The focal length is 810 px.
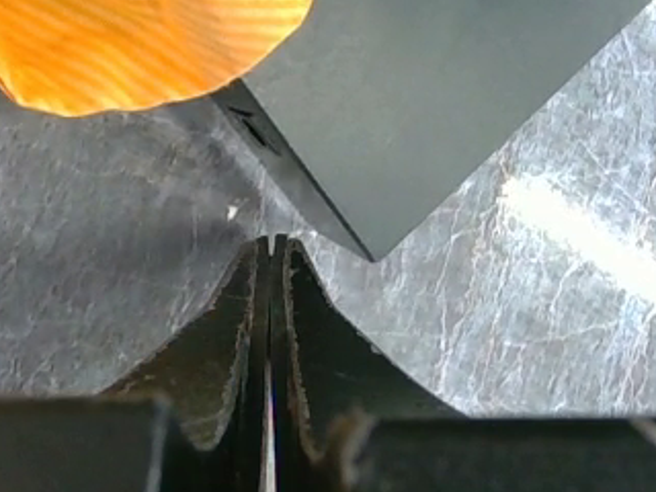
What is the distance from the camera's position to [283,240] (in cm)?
15.1

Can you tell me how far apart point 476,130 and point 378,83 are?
2.2 centimetres

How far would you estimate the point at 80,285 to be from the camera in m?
0.14

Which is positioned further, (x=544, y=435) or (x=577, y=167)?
(x=577, y=167)

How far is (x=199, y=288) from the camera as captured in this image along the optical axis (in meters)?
0.16

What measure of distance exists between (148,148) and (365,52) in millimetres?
43

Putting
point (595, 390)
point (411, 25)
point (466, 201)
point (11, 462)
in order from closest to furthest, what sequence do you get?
point (11, 462)
point (411, 25)
point (466, 201)
point (595, 390)

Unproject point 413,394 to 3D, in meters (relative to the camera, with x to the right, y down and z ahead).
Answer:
(0.009, 0.015, 0.085)

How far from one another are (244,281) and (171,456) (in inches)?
3.32

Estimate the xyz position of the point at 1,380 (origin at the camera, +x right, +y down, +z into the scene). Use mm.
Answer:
(-59, 24, 144)

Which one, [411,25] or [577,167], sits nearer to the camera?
[411,25]

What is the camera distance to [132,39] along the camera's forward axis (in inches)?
4.58

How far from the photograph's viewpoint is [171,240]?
0.15m

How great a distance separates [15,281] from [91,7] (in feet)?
0.17

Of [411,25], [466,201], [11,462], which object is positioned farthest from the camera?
[466,201]

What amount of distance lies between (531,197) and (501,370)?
41mm

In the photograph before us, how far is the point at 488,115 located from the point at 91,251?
0.08 meters

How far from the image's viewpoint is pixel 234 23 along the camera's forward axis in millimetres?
107

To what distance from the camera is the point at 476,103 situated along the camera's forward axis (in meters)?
0.14

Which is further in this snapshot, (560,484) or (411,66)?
(411,66)

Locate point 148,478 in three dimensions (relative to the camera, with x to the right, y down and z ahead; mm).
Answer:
(-7, 9, 33)

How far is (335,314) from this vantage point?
11.0 cm

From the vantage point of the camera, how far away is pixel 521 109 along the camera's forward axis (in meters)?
0.15
